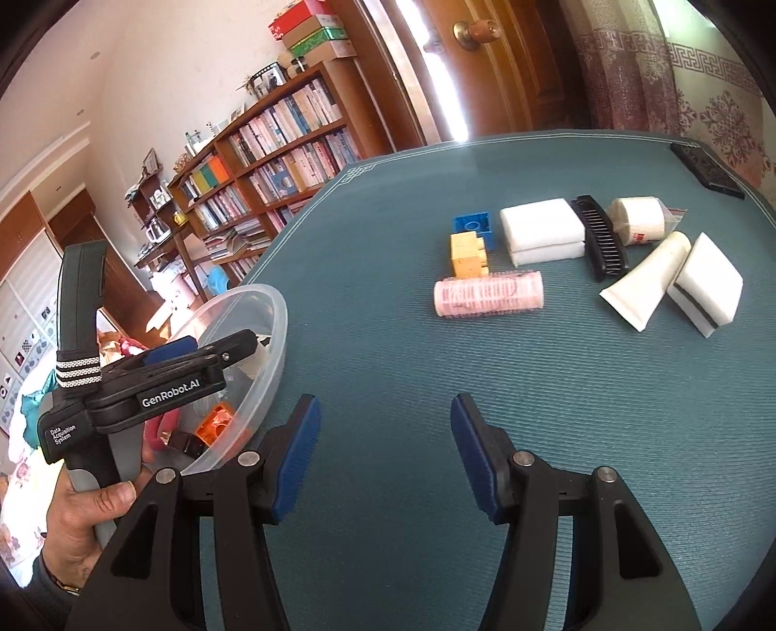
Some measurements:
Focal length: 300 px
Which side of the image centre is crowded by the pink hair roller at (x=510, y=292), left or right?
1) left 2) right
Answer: 2
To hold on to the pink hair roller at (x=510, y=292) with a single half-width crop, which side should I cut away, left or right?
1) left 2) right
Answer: 1
